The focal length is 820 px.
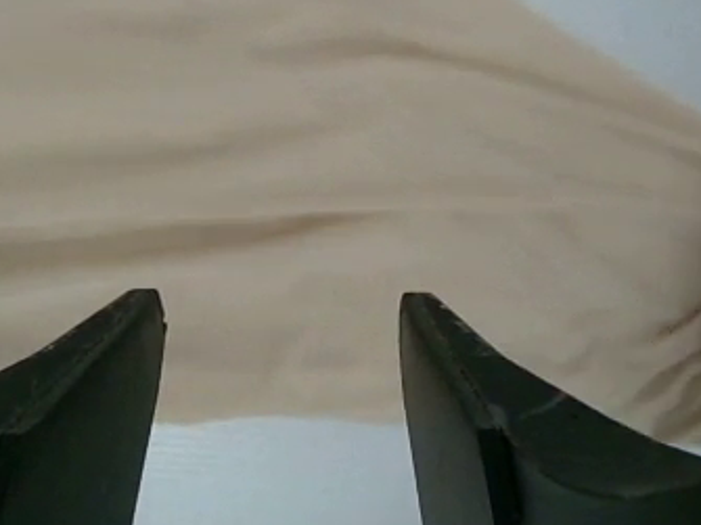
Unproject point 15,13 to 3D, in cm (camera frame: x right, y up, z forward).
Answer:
(-11.0, 8.2, 26.2)

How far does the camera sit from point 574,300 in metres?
0.462

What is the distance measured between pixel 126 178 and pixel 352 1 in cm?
11.7

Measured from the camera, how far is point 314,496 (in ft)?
1.309

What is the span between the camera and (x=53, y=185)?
0.935 feet

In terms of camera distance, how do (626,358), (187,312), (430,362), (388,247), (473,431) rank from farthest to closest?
(626,358), (388,247), (187,312), (430,362), (473,431)

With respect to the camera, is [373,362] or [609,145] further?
[609,145]

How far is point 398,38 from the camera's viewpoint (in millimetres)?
347

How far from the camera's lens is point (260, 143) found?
326mm

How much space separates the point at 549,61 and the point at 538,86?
0.044 feet

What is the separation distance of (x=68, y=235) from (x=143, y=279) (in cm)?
3.5

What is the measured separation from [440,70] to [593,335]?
200mm

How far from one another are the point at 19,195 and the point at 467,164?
204mm

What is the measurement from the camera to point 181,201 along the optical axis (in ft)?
1.030

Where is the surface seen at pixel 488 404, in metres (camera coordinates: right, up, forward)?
(0.016, -0.016, 0.094)

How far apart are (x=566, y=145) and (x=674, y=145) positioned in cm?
9.1

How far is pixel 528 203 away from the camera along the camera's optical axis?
42.0cm

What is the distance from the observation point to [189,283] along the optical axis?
1.070 ft

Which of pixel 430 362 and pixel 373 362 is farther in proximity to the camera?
pixel 373 362

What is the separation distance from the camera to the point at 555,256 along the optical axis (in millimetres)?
444

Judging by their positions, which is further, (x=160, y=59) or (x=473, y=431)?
(x=160, y=59)

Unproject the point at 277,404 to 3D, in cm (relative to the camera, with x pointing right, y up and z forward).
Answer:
(-3.3, -6.3, 36.9)

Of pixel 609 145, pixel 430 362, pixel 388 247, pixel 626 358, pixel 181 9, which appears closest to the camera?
pixel 430 362
